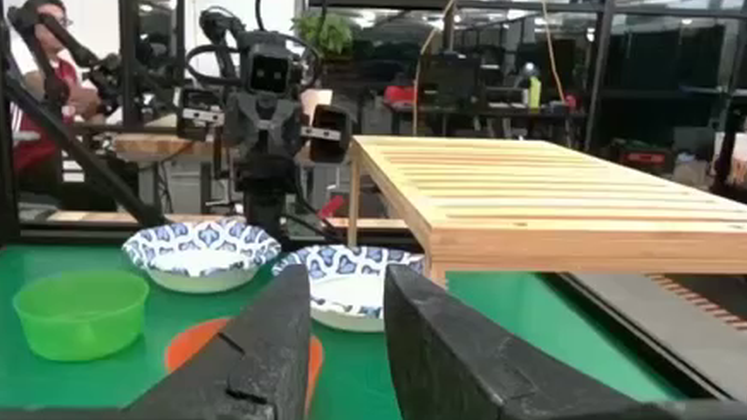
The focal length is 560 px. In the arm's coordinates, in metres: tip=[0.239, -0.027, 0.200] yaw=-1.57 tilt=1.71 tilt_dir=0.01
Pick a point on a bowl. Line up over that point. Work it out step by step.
Bowl: at (89, 333)
Where the gripper would land: below the picture
Gap right in the picture ≈ -0.169 m
Gap up in the picture ≈ 0.290 m
Picture right, in the arm's axes = (cos(yaw), sin(yaw)) = (cos(-1.57), sin(-1.57)) = (0.001, -1.000)
Picture up, in the arm's axes = (-sin(yaw), cos(yaw)) = (1.000, 0.001)
Move = gap right * picture right + gap up * picture up = -0.169 * (0.001, -1.000) + 0.290 * (1.000, 0.001) = (0.290, 0.169) m
New position = tip + move = (0.239, -0.027) + (0.290, 0.169) = (0.529, 0.142) m
Distance to move = sqrt(0.290^2 + 0.169^2) = 0.336 m
Lined up before moving (within 0.02 m)? 0.336 >= 0.02, so no
